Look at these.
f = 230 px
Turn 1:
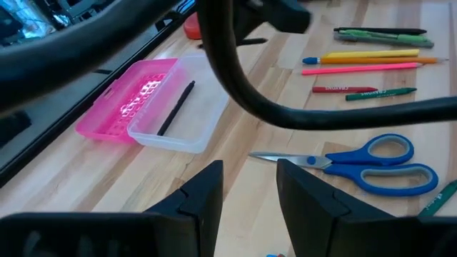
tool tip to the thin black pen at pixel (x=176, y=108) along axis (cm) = 30
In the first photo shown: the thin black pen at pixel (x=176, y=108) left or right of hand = left
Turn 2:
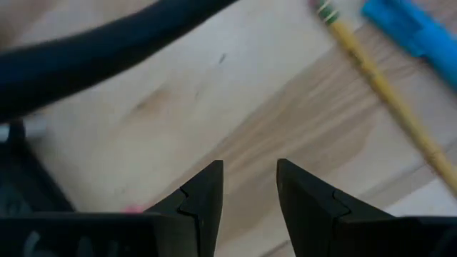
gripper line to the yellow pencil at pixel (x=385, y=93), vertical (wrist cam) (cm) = 3 up
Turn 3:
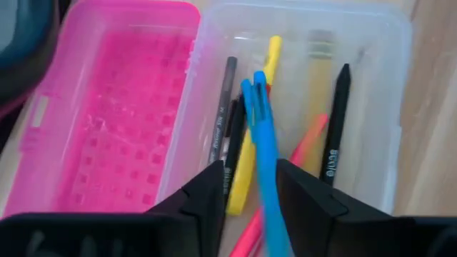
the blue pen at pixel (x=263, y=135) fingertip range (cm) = 6
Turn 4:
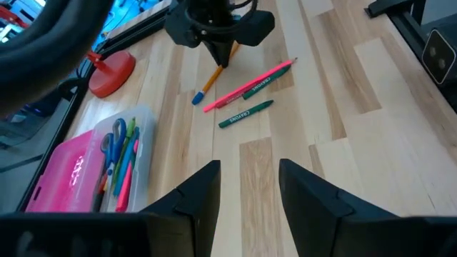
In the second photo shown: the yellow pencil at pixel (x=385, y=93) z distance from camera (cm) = 14
